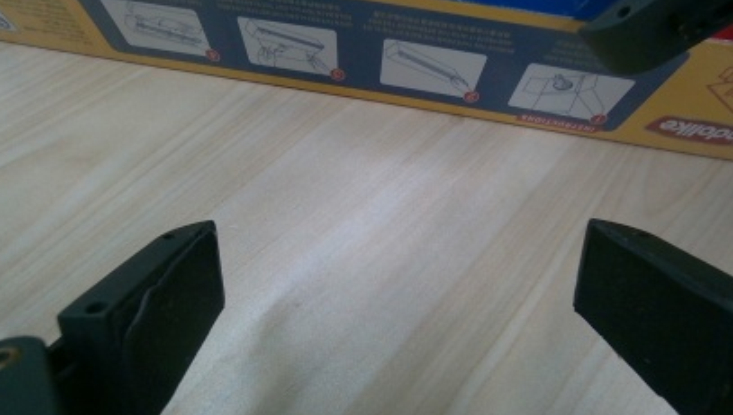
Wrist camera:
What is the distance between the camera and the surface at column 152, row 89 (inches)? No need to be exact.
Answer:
approx. 7 in
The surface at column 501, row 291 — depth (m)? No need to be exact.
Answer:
approx. 0.14 m
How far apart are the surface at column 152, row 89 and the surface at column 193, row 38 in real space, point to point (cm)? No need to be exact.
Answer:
approx. 3 cm
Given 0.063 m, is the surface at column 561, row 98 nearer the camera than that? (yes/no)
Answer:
no
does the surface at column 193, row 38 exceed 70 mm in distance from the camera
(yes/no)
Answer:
yes
